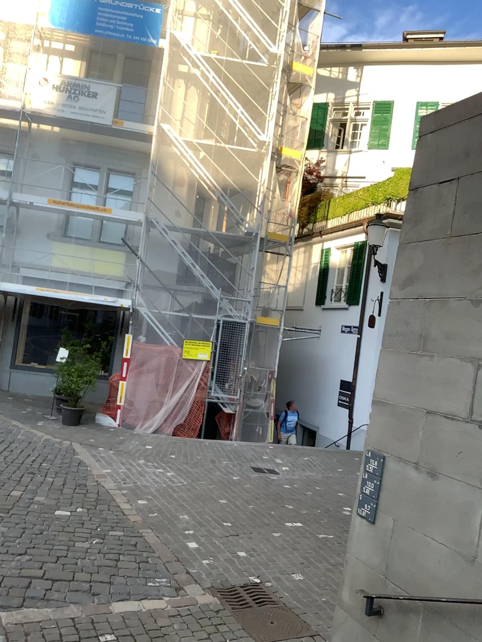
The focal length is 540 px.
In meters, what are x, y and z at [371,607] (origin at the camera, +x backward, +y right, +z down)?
(-2.71, 0.66, 1.48)

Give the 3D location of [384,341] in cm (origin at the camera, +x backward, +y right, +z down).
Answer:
(-295, 79, 15)

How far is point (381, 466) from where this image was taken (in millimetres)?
2805

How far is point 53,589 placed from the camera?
4230 mm

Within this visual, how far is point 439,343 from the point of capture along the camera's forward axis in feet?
8.54

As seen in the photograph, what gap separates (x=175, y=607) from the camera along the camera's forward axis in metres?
4.25

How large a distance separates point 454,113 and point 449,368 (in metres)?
1.33

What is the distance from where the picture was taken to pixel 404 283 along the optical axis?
2904 mm

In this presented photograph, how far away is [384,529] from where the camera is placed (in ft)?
8.88

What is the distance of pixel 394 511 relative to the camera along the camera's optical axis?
2.66 meters

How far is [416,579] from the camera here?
2.46m

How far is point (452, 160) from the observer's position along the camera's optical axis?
2.74 m

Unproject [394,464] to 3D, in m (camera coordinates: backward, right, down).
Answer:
(-2.72, 0.78, 0.76)

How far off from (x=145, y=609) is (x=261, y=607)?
0.97 metres
